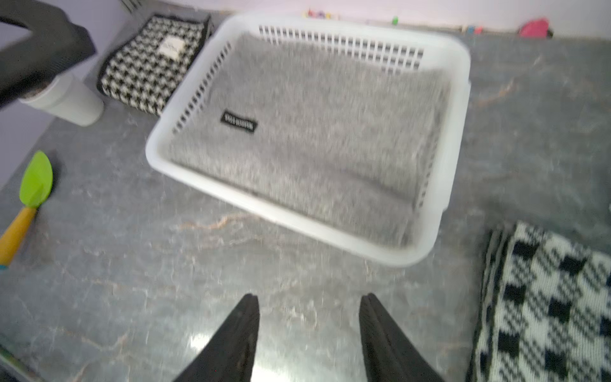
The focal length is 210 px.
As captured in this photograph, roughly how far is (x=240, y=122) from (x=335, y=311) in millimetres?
262

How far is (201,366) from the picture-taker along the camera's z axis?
5.8 centimetres

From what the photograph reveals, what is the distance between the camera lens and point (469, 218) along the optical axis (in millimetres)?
288

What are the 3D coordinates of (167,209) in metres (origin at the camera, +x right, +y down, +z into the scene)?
(-0.232, 0.035, 0.359)

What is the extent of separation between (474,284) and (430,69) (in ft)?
0.833

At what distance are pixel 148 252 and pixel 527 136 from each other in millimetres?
599

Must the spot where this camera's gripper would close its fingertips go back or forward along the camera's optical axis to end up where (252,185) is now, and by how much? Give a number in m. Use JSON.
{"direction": "forward", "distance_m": 0.155}

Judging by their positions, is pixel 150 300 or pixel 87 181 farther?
pixel 87 181

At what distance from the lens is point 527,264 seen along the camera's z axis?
222mm

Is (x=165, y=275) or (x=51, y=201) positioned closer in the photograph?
(x=165, y=275)

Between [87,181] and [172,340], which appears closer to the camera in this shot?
[172,340]

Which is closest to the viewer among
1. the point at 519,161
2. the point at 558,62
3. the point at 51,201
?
the point at 519,161

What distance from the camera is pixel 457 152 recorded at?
0.698 feet

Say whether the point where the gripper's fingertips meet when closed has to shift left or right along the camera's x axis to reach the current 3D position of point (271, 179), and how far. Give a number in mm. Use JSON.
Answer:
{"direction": "left", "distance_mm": 40}

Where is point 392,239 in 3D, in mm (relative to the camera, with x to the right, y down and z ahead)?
(87, 48, 213)

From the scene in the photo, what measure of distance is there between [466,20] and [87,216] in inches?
28.92

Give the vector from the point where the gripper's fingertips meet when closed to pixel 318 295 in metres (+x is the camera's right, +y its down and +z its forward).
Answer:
(0.016, 0.082, 0.188)

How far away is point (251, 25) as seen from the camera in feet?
1.048

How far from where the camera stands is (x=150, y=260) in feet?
1.095

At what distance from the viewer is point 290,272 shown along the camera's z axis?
0.297 m

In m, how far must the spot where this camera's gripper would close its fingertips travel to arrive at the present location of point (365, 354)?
0.028

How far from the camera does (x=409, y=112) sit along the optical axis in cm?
25.9

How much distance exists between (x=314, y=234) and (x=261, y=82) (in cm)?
21.3

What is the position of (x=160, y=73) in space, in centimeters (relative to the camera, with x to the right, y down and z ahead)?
(-28.0, -20.6, 41.3)

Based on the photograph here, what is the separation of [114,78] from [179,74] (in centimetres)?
13.8

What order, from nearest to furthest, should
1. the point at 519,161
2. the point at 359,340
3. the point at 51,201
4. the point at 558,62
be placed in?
the point at 359,340 → the point at 519,161 → the point at 558,62 → the point at 51,201

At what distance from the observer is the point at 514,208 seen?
11.20 inches
